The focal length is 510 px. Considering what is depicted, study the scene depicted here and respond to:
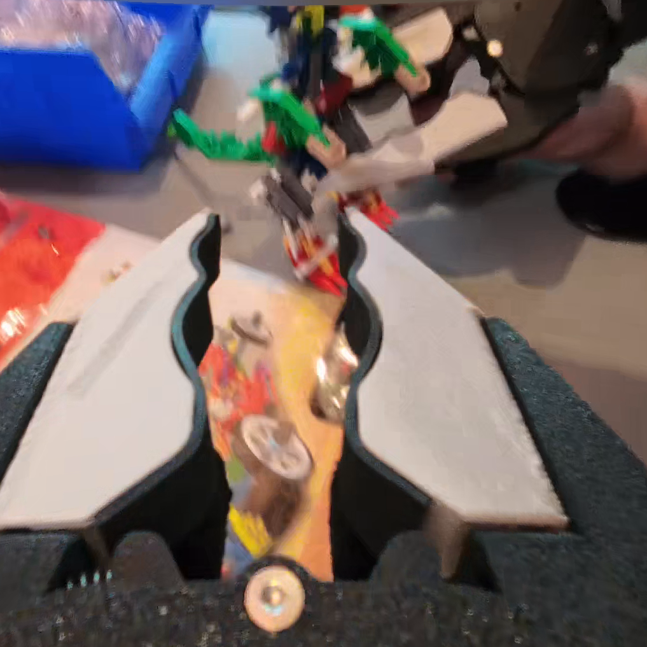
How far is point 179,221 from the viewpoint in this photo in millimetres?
332

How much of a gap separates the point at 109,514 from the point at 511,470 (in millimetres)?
52

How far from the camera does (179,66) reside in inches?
13.97

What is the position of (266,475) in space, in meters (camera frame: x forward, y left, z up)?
(0.250, 0.028, -0.070)

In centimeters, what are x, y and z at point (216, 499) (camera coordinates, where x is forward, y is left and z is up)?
(24.6, 5.1, -8.0)

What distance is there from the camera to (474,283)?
0.314 metres

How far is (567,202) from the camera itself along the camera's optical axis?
34.0 centimetres

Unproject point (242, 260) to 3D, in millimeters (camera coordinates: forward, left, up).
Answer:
(317, 53, 41)

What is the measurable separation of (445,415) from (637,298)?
0.285 metres

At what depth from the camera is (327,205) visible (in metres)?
0.282

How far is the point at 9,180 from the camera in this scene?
0.346 meters

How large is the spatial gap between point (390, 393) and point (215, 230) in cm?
6.7

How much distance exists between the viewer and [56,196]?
33.9 centimetres

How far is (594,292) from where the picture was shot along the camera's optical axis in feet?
1.027

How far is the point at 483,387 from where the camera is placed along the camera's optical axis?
8.4 cm
